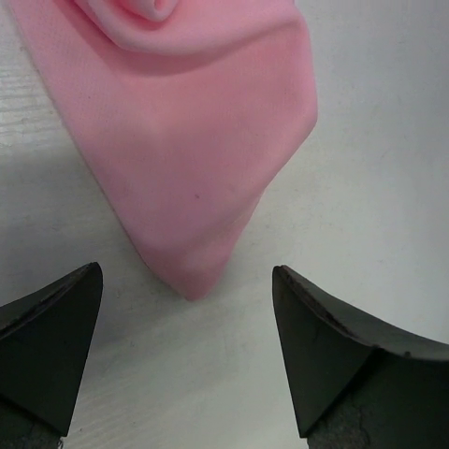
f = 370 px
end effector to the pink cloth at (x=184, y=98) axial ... 7.0 cm
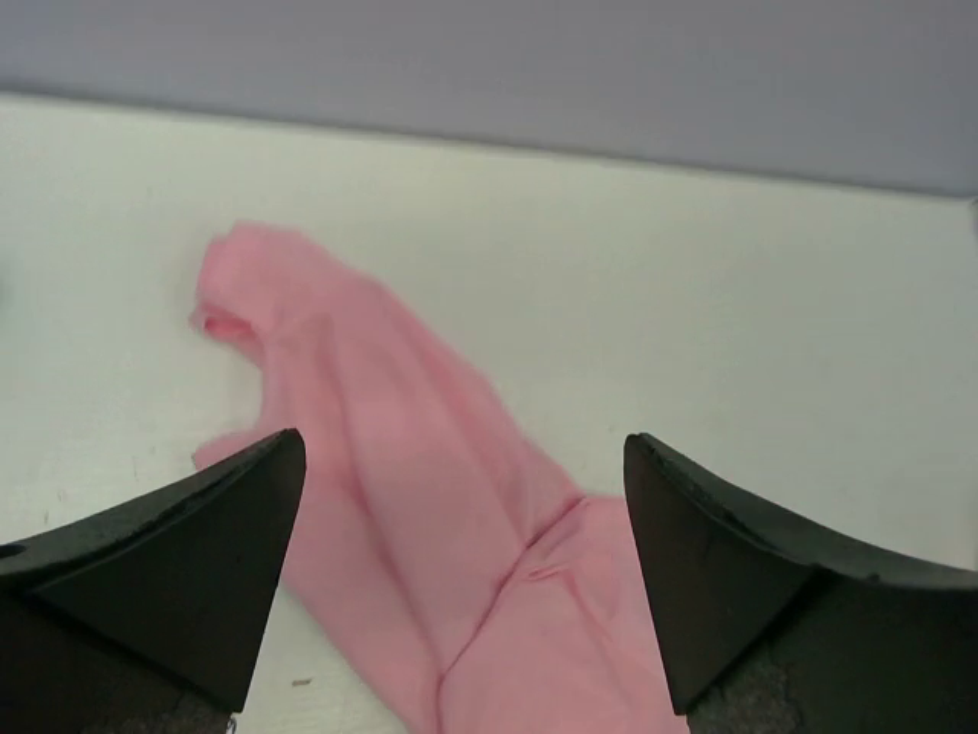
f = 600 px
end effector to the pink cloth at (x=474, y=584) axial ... 6.1 cm
